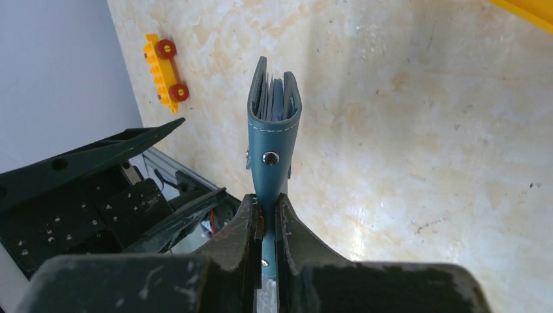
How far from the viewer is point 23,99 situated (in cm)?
53.9

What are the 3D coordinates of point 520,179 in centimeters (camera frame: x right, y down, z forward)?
(15.0, 1.3, 17.1)

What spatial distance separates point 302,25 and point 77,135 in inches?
23.61

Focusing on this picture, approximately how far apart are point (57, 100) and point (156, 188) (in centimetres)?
50.3

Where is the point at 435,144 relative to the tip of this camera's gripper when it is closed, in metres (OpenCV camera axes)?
(0.118, -0.031, 0.052)

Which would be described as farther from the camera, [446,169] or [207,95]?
[207,95]

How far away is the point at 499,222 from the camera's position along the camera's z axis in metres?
0.188

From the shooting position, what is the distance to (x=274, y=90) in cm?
12.6

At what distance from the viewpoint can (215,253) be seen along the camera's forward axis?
71 millimetres

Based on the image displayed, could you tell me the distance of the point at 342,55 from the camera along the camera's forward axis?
0.227 metres

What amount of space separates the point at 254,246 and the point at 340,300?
0.167 feet

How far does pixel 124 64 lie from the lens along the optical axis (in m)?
0.639

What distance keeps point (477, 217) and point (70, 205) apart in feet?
0.931

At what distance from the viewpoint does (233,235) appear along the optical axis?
87 mm

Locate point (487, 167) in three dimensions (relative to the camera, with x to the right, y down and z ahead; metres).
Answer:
(0.138, 0.006, 0.182)

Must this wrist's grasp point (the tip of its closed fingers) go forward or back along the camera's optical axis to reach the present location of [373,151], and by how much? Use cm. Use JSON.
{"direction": "forward", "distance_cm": 9.0}

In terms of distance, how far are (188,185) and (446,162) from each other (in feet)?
1.533

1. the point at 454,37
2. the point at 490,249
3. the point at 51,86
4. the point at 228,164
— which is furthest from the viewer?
the point at 51,86

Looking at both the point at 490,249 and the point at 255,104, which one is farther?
the point at 490,249

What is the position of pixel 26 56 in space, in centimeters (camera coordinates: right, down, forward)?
(-47.1, -19.2, 52.4)

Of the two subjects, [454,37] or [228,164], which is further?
[228,164]

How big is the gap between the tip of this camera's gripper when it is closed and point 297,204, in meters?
0.200

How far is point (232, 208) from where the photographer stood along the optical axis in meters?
0.461

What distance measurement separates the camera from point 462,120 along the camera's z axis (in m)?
0.183

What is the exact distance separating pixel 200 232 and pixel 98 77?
1.334 feet

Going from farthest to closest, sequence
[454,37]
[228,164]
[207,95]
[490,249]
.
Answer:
[228,164] > [207,95] > [490,249] > [454,37]

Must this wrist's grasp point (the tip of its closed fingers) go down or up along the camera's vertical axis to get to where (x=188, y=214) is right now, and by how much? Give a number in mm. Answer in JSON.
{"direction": "down", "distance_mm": 20}
